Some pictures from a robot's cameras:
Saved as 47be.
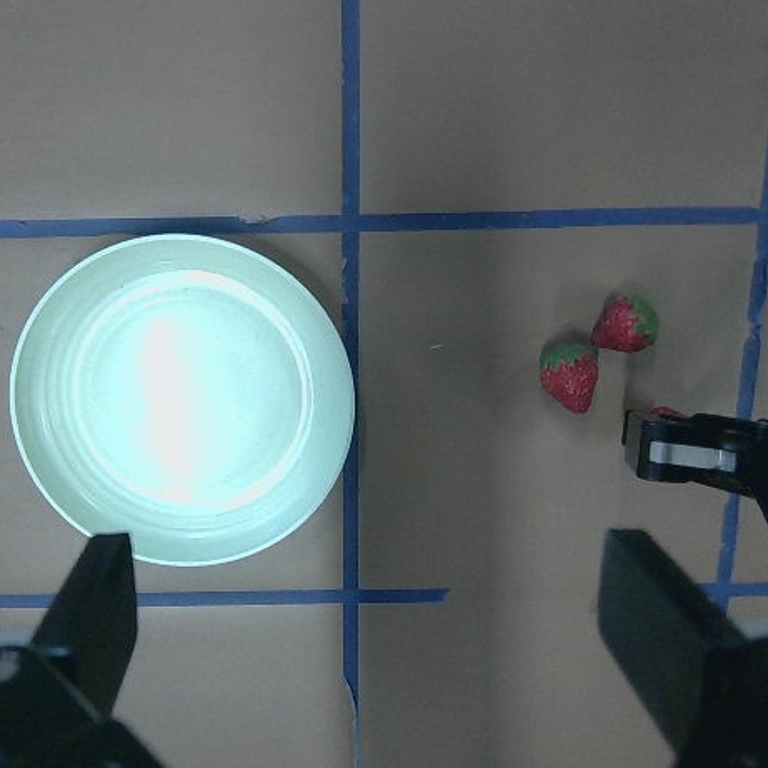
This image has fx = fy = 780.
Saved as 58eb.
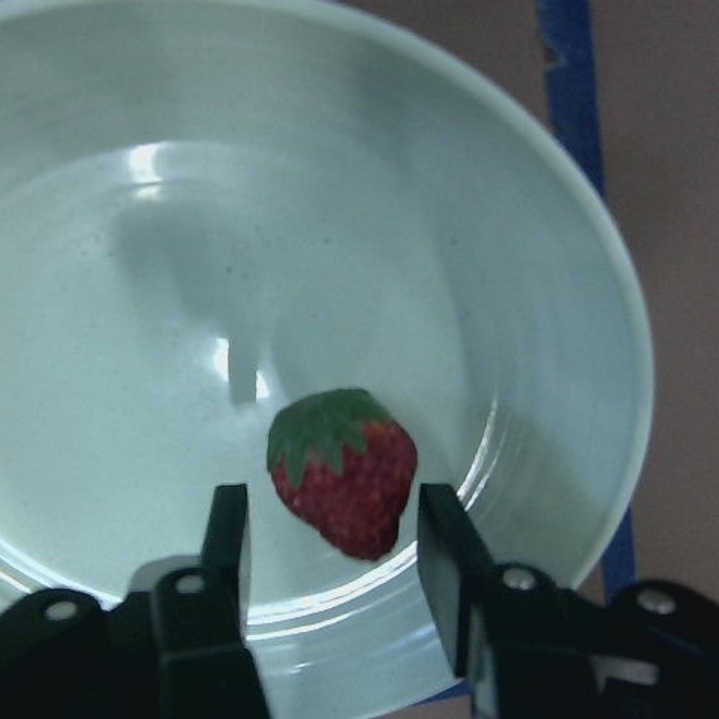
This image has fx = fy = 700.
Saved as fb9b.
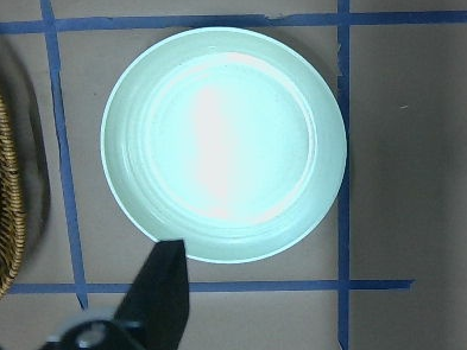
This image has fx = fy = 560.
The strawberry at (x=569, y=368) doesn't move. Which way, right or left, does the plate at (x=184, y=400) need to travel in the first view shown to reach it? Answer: right
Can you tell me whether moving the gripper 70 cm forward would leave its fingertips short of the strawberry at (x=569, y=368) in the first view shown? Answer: no
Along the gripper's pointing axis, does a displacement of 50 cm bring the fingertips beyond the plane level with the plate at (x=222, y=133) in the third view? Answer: yes
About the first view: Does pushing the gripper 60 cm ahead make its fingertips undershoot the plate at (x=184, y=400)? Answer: no
